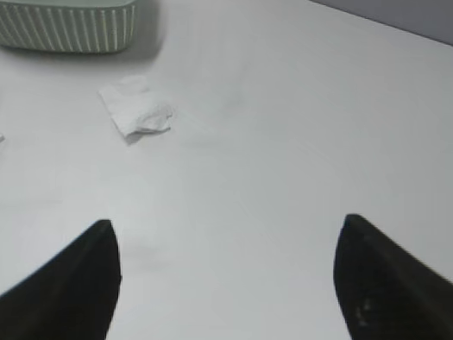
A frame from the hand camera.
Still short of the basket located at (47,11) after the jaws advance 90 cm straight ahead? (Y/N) N
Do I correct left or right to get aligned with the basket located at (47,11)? left
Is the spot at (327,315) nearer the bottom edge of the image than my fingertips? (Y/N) Y
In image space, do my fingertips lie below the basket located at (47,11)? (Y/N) Y
